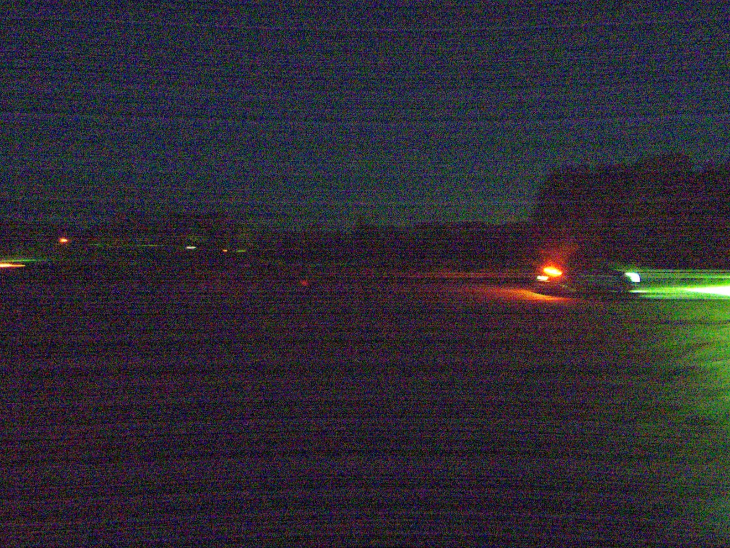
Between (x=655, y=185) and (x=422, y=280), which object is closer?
(x=422, y=280)

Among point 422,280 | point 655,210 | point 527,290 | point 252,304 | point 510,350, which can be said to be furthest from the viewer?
point 655,210

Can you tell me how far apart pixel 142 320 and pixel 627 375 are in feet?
41.4

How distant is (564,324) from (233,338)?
27.5ft

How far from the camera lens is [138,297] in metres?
19.1

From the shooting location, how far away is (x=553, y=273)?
65.3 feet

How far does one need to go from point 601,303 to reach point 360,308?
8751 mm

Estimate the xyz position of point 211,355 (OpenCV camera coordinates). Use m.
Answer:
(-2.51, 1.29, 7.54)

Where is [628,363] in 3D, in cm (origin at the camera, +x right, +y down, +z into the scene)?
(414, 135, 679)

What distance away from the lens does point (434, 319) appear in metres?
13.7

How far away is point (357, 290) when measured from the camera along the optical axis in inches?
871

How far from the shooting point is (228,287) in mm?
24069

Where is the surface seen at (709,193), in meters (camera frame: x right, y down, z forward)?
(35.11, -7.90, 43.67)

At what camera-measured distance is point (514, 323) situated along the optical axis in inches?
484

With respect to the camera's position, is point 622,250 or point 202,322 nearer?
point 202,322

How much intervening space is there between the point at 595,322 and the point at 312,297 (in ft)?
36.2

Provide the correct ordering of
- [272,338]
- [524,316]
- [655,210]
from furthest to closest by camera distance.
[655,210]
[524,316]
[272,338]

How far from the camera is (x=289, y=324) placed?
39.1 feet

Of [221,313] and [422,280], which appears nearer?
[221,313]

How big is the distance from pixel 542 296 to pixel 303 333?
13017mm

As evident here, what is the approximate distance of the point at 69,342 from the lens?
881cm

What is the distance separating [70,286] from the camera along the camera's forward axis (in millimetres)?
24638

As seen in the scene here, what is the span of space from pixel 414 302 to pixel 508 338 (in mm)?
8175
